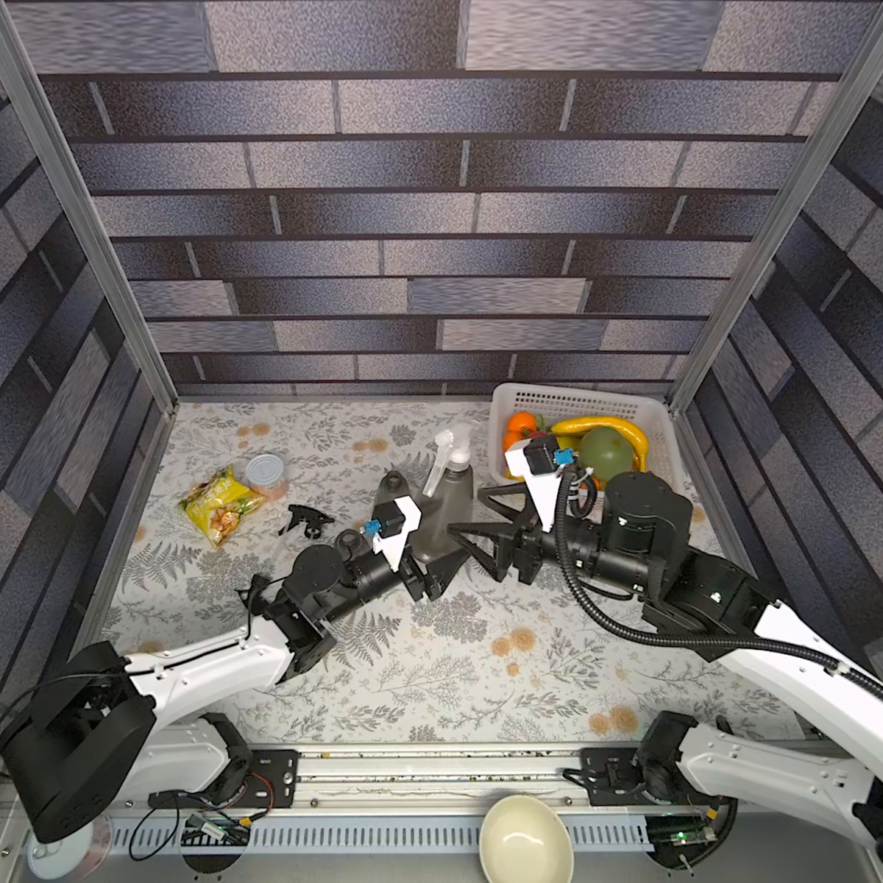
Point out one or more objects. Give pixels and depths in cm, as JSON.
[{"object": "cream bowl", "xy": [524, 839], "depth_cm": 70.4}, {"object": "black spray nozzle", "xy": [299, 513], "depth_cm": 102.3}, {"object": "aluminium base rail", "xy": [555, 775], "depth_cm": 77.1}, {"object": "yellow snack packet", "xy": [218, 505], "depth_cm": 100.6}, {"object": "orange fruit", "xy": [517, 422], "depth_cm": 112.8}, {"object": "pink tin can", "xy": [264, 473], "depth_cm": 102.9}]
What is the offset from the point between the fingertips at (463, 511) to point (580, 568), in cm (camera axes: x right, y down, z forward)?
10.7, 4.7, -8.6
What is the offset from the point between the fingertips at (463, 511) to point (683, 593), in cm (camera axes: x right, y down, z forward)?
17.8, 5.5, -14.7
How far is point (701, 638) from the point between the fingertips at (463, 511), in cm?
26.2
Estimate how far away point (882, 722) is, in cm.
41.5
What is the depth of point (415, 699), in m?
0.824
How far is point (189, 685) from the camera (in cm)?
48.6
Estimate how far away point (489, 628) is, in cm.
90.1
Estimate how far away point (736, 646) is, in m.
0.445
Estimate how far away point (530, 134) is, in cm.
85.3
